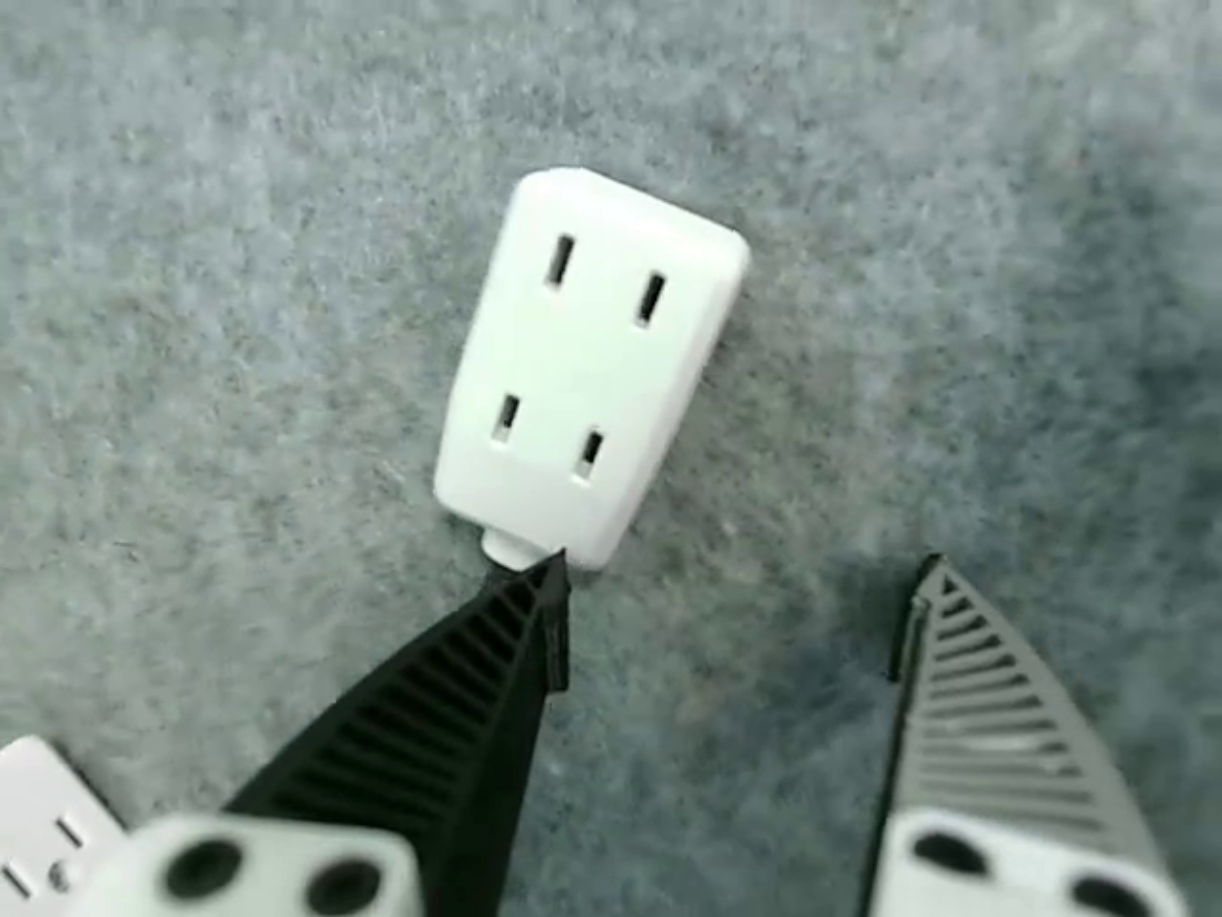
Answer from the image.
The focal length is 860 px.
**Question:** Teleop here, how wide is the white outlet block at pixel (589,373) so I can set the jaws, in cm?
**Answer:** 3.0 cm.

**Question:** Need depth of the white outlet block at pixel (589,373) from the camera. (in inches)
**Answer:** 4.4 in.

